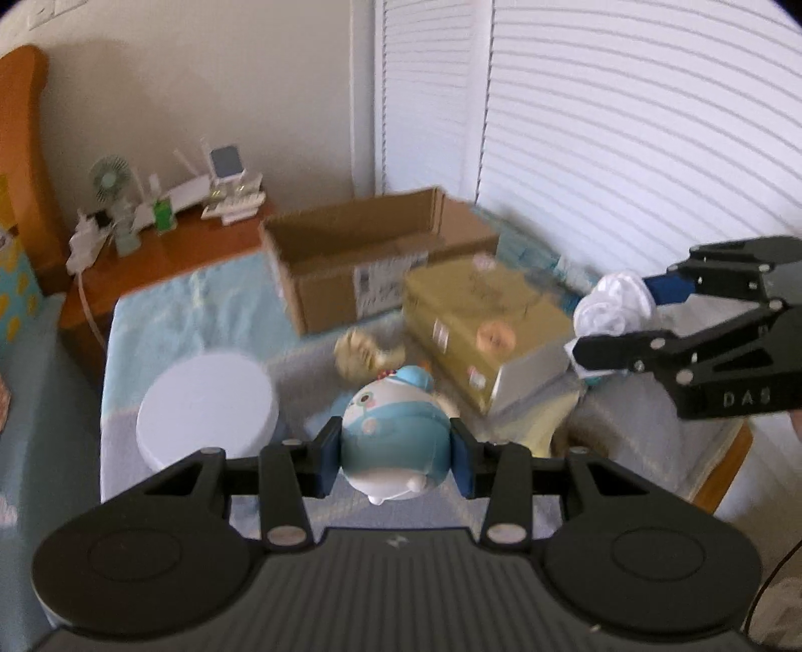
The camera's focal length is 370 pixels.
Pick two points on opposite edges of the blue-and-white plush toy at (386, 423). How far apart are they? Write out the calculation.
Actual span: about 4.5 cm
Edge pixels: (370, 383), (416, 496)
Span in pixels = sqrt((416 - 370)^2 + (496 - 383)^2) = 122 px
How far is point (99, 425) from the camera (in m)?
0.558
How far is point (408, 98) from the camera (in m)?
0.744
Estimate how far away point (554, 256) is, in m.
0.469
